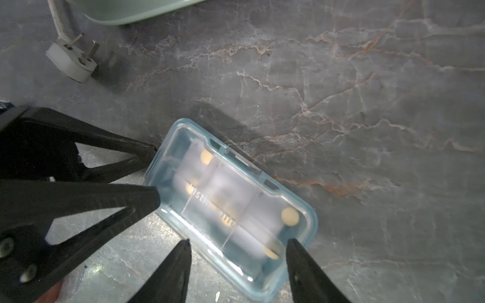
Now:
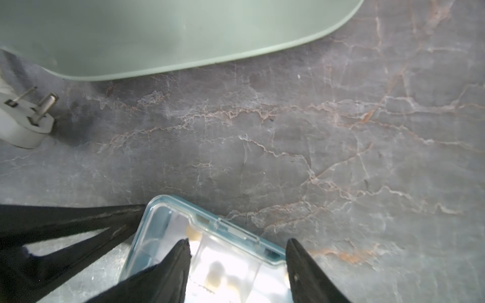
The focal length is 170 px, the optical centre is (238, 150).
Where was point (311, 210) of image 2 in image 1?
[301, 141]
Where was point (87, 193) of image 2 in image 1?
[118, 123]
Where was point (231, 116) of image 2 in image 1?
[231, 53]
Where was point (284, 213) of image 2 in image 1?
[273, 144]
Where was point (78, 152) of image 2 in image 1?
[112, 90]
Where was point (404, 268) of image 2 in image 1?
[397, 206]
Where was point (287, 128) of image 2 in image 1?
[283, 62]
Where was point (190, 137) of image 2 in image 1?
[195, 74]
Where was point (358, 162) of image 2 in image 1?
[356, 94]
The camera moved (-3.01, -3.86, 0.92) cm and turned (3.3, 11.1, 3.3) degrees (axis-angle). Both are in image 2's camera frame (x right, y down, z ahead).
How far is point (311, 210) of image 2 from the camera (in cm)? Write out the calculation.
In image 1: (301, 141)
Lens distortion: small
Corrected for the turn = (301, 141) rotated by (-3.3, -11.1, -3.3) degrees = (265, 149)
Disparity in y = 149 - 210 = -61 px
Pixels from centre = 149 - 150 = -1 px
Depth = (focal length * move down - pixels from centre * move ahead) / disparity = (170 * (-3.86) - (-1) * 0.92) / (-61) = (-656.2 - (-0.92)) / (-61) = -655.28 / (-61) = 10.7 cm
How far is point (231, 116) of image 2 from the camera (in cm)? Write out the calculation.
In image 1: (231, 53)
Lens distortion: small, but non-square pixels can throw off triangulation
Depth: about 12.3 cm
